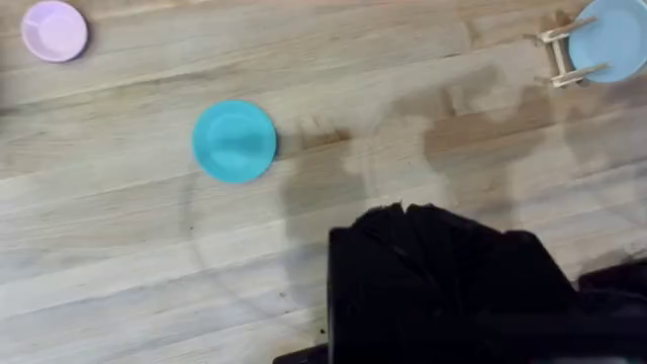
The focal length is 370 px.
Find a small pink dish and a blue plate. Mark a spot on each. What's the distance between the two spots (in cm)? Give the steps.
Small pink dish: at (53, 28), depth ≈ 49.0 cm
Blue plate: at (235, 134), depth ≈ 51.9 cm
Difference in the image plane ≈ 27.3 cm
Depth difference = 51.9 - 49.0 = 2.9 cm
Distance = √(difference in the image plane² + depth difference²) = √(27.3² + 2.9²) = 27.5 cm
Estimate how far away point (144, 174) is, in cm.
51.3
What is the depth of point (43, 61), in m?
0.495
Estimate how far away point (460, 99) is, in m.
0.556
